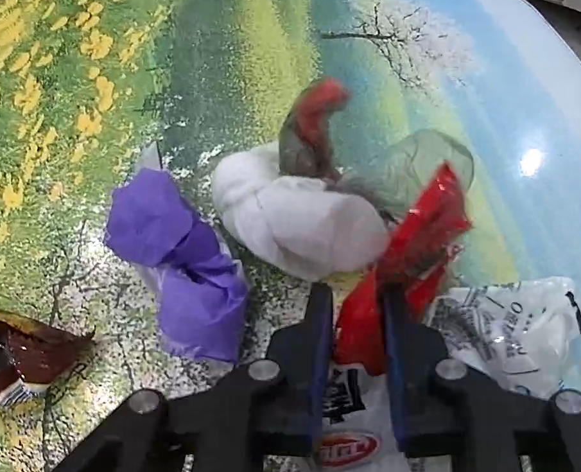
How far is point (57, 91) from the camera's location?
0.186 metres

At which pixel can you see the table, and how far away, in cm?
[43, 119], 17.6 cm

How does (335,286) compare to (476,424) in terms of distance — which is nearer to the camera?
(476,424)

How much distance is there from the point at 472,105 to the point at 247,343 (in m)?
0.185

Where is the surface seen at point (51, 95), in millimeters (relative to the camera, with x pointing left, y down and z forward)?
(140, -73, 184)

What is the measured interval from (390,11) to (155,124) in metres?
0.193

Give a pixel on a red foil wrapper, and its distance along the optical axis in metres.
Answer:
(422, 234), 0.114 metres

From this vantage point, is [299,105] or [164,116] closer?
[299,105]

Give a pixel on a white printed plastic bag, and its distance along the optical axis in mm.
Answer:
(511, 331), 110 mm

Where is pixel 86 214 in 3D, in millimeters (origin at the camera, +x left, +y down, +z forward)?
(89, -7, 155)

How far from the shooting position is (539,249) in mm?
165

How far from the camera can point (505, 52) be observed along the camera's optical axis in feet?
0.814

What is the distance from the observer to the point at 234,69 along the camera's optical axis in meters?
0.203

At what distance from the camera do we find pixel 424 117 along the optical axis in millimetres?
200

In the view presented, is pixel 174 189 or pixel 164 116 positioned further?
pixel 164 116

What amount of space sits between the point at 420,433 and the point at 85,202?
15.5cm

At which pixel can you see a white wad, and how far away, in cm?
(300, 215), 12.8 cm

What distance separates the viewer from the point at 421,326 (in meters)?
0.095

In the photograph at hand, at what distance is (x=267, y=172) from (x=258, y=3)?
17.0 cm

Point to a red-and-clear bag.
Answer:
(325, 125)

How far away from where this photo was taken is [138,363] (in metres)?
0.130

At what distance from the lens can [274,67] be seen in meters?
0.207
